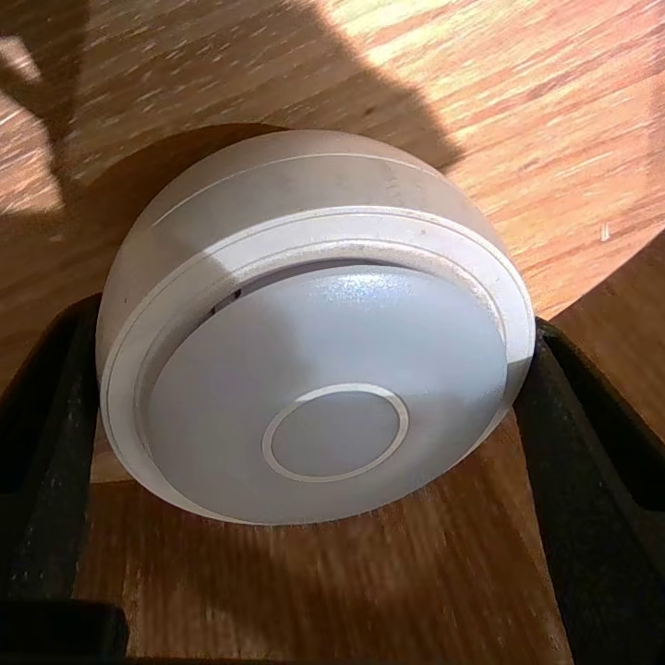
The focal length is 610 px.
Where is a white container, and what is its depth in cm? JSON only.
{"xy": [318, 312], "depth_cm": 8.8}
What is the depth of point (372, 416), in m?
0.102
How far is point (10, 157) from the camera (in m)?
0.128
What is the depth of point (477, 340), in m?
0.097
